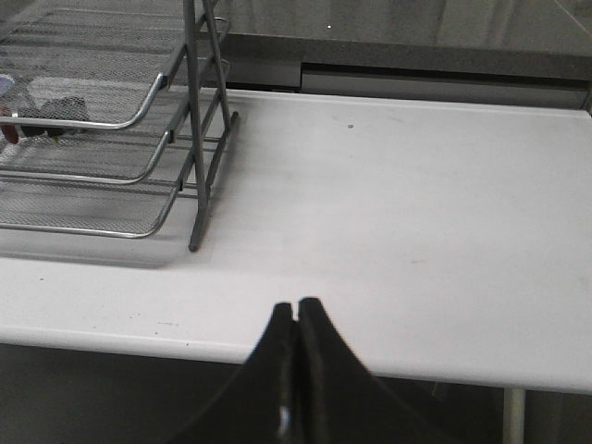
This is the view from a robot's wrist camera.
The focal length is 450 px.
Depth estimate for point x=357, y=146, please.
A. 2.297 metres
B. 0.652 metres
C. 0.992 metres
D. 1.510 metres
B. 0.652 metres
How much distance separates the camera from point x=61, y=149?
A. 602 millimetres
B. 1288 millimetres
A. 602 millimetres
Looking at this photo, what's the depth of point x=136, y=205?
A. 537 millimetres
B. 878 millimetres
A. 537 millimetres
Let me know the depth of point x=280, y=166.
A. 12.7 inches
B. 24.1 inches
B. 24.1 inches
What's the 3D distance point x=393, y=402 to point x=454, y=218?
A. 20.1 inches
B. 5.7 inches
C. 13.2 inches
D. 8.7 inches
A. 20.1 inches
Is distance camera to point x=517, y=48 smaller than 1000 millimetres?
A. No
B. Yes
B. Yes
